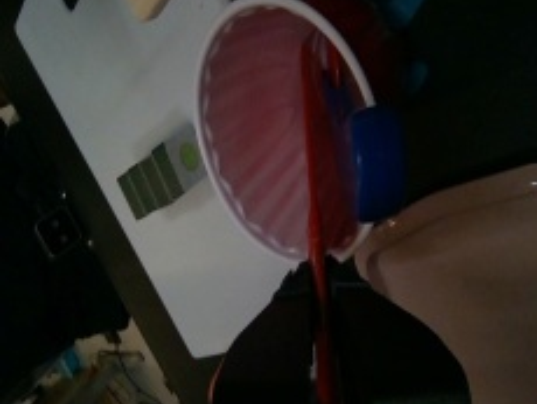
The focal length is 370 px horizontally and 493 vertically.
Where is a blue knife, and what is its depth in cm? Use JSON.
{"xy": [367, 150], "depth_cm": 10.6}
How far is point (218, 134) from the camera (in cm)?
20.9
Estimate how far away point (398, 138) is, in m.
0.11
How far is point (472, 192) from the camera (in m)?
0.24
